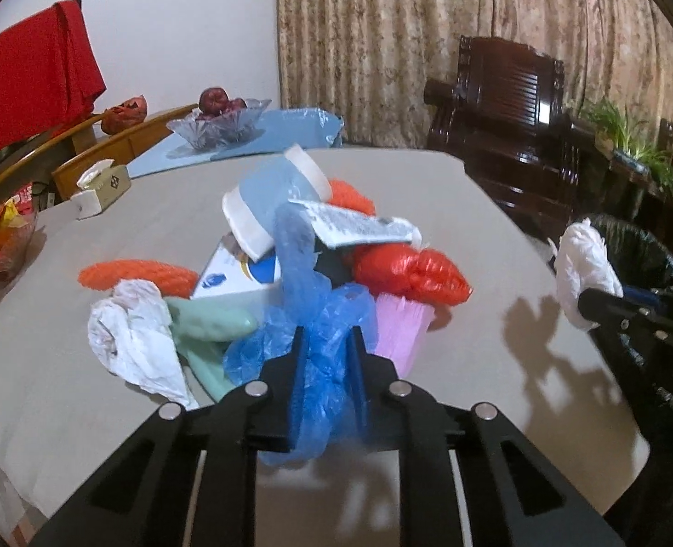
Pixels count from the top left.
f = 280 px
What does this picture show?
A black gripper reaches into a pile of mixed rubbish and wrappers on a pale table in a room with patterned curtains and a dark wooden chair.
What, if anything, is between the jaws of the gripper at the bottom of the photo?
A crumpled, see-through blue plastic bag is between the gripper's jaws.
Guess how far the surface at (266, 231) is from the lens.
18.2 centimeters
